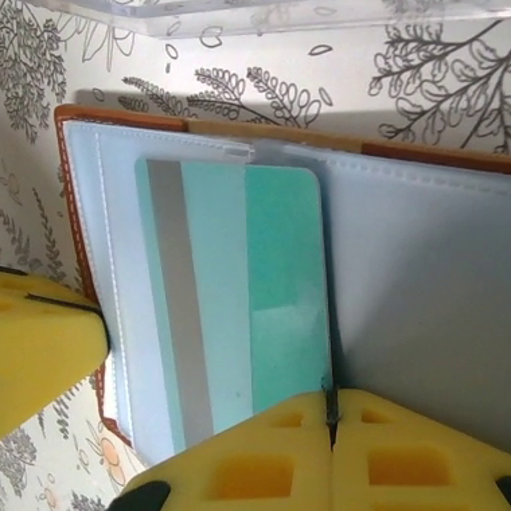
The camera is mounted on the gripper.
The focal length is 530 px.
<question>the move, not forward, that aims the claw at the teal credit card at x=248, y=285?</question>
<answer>0.6in left / 0.7in up.</answer>
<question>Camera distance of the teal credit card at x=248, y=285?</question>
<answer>3.9in.</answer>
